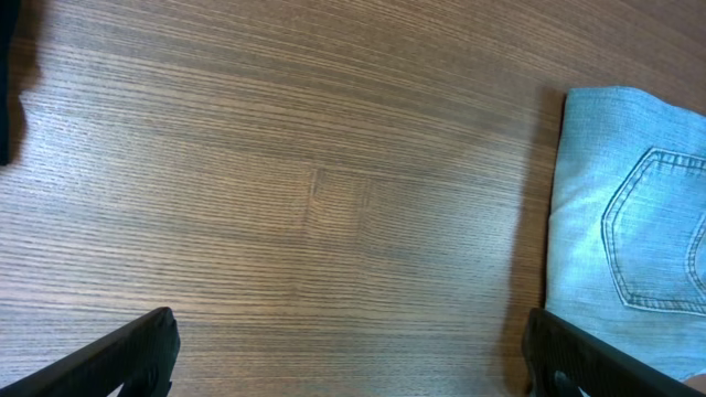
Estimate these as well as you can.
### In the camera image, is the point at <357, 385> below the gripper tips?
Yes.

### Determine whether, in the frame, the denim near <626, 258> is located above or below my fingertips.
Above.

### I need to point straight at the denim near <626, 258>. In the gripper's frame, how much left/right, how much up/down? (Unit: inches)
Right 8.9 in, down 4.0 in.

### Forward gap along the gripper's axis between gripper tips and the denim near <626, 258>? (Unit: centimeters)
17.1 cm.

